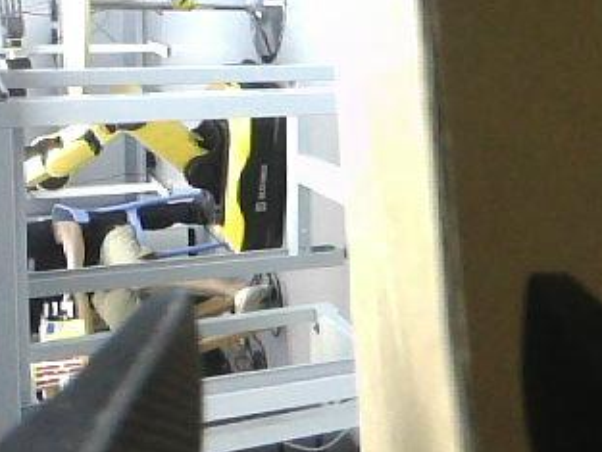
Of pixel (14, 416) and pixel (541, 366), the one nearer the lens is pixel (541, 366).
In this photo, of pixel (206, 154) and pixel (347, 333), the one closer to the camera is pixel (347, 333).
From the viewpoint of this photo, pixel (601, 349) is 0.10 metres away.
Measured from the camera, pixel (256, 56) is 3.69 metres away.
